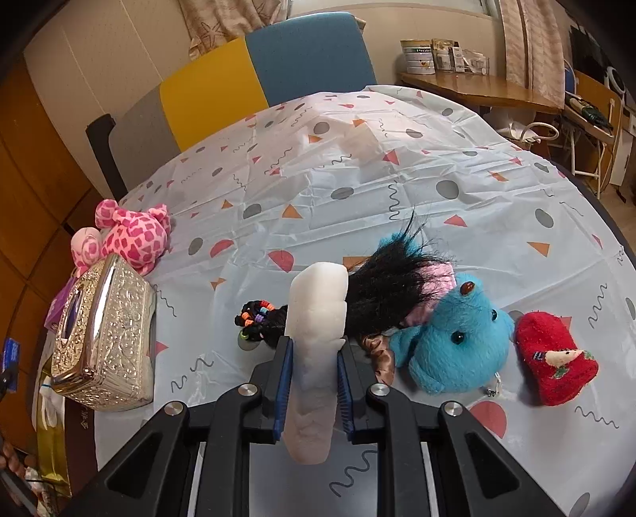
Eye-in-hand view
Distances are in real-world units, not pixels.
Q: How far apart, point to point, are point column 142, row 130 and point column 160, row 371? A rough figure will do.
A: 993 millimeters
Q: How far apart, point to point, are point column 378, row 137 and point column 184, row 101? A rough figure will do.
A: 784 millimeters
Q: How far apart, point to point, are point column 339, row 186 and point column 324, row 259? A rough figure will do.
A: 122 millimeters
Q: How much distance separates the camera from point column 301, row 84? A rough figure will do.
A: 621 millimeters
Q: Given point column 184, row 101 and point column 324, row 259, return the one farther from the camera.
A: point column 184, row 101
